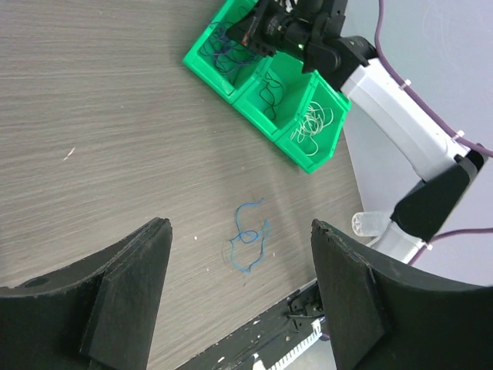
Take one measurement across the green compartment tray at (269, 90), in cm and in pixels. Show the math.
Actual span ≈ 36.2 cm
Edge pixels: (210, 23), (338, 137)
Span in the image = √((338 - 210)² + (137 - 23)²) = 171 px
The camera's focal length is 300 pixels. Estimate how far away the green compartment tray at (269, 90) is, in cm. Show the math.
Depth = focal length · actual span / span in the image = 300 · 36.2 / 171 = 63.5 cm
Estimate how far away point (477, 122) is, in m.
0.639
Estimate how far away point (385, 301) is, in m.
0.071
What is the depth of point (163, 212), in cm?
51.0
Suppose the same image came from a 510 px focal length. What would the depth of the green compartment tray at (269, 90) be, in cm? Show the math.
Depth = focal length · actual span / span in the image = 510 · 36.2 / 171 = 108.0 cm
